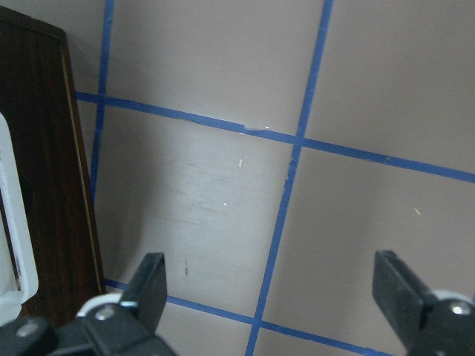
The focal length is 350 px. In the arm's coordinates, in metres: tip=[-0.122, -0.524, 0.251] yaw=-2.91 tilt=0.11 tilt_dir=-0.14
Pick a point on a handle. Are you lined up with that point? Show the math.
Handle: at (10, 189)
Where the gripper would land: (280, 175)
Error right in the image ≈ -0.203 m
Error up in the image ≈ 0.014 m (measured in the arm's xy plane; from this camera angle, the point appears below the landing spot)
Image right, in the arm's axes = (cos(yaw), sin(yaw)) = (cos(-2.91), sin(-2.91)) = (-0.973, -0.230)
Image up, in the arm's axes = (-sin(yaw), cos(yaw)) = (0.230, -0.973)
Move = error right × image right + error up × image up = -0.203 × (-0.973, -0.230) + 0.014 × (0.230, -0.973) = (0.201, 0.033) m
Target = tip + move = (-0.122, -0.524) + (0.201, 0.033) = (0.079, -0.491) m
Distance to move = √(0.201² + 0.033²) = 0.204 m
Lined up (within 0.02 m)? 0.204 ≥ 0.02, so no
